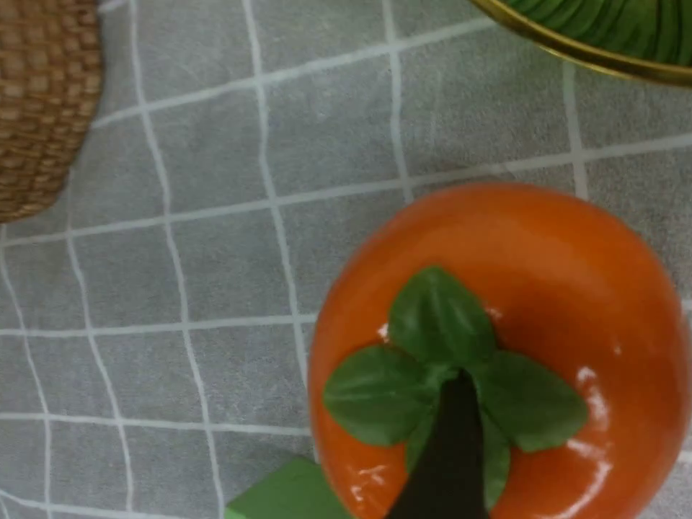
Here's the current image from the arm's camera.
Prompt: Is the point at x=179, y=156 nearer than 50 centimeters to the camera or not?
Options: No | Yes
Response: Yes

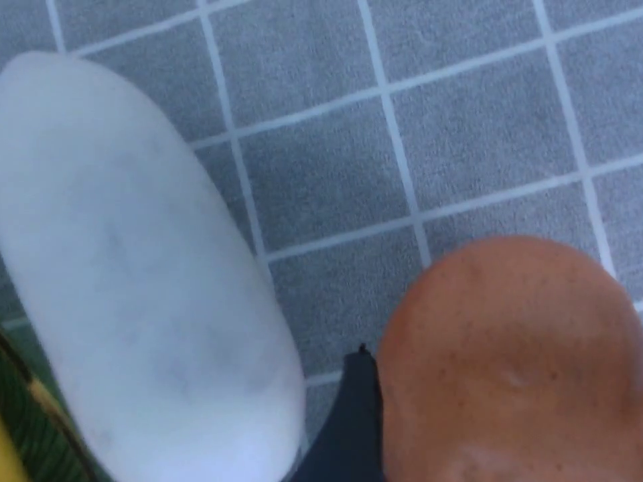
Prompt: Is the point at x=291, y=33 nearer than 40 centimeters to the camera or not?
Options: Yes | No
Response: Yes

